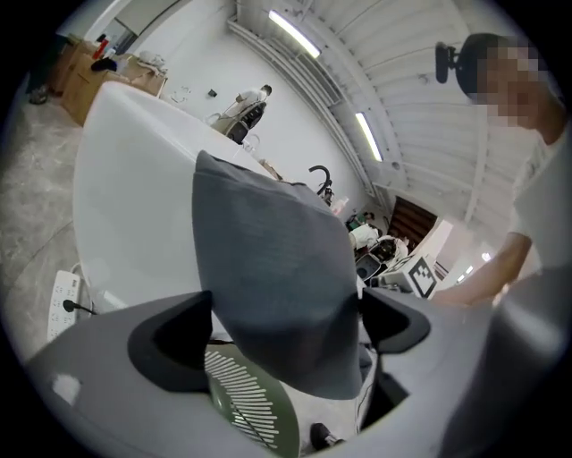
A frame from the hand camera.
Of the surface at (290,220) and the surface at (376,152), nearest the camera position is the surface at (290,220).
Comparing the surface at (372,127) and the surface at (395,172), the smaller distance from the camera belongs to the surface at (372,127).
As the crow flies, the surface at (395,172) to the surface at (331,165) is 176 cm.
The surface at (358,240) lies at roughly 233 cm from the camera.
Seen from the camera, the surface at (214,112) lies at a depth of 217 cm.
